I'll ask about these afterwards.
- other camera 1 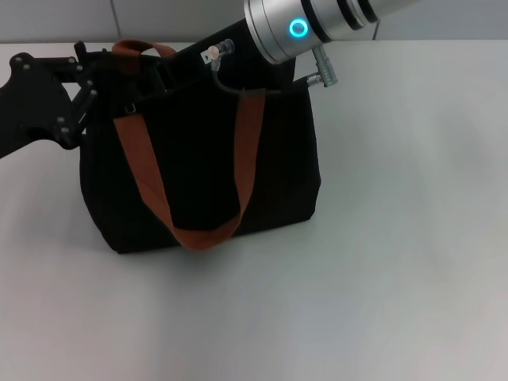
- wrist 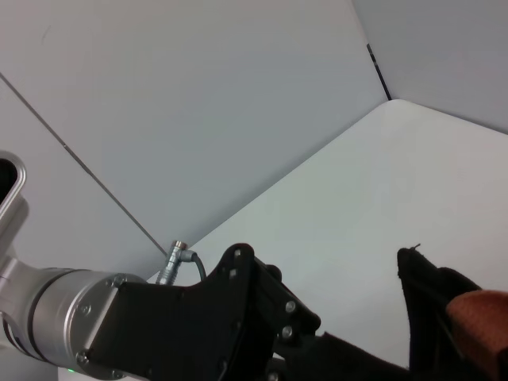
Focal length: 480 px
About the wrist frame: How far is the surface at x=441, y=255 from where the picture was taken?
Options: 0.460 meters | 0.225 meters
0.460 meters
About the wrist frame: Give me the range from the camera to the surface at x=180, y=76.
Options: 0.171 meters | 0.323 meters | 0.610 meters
0.610 meters
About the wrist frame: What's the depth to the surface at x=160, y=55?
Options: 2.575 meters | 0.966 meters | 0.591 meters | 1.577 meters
0.591 meters
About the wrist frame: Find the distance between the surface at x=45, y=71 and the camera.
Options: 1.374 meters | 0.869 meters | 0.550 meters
0.550 meters
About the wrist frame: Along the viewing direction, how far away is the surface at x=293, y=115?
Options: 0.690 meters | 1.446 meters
0.690 meters
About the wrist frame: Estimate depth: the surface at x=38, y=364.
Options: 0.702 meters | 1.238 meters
0.702 meters
